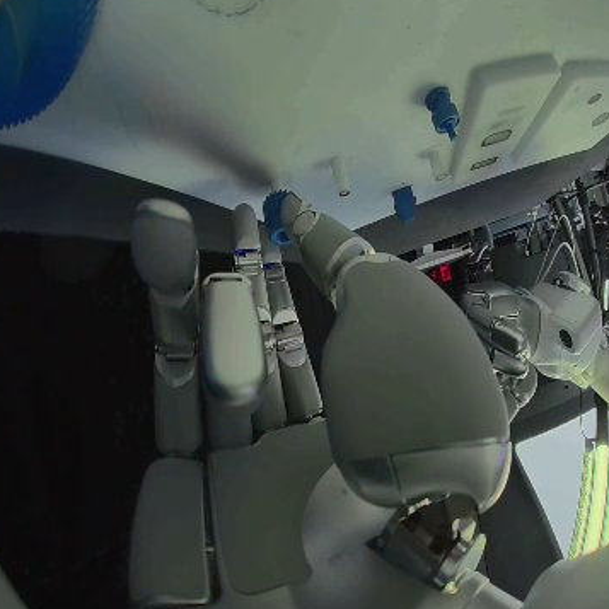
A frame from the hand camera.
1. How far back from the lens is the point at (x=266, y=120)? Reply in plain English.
In camera coordinates, the point at (x=266, y=120) has a depth of 4 inches.
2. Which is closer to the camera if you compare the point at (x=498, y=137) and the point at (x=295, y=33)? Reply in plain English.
Between the point at (x=498, y=137) and the point at (x=295, y=33), the one that comes first in depth is the point at (x=295, y=33).
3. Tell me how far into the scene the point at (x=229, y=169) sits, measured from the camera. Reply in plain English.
The estimated depth of the point at (x=229, y=169) from the camera is 5 inches.
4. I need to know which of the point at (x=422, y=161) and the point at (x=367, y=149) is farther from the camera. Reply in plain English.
Between the point at (x=422, y=161) and the point at (x=367, y=149), the one lying at greater depth is the point at (x=422, y=161).
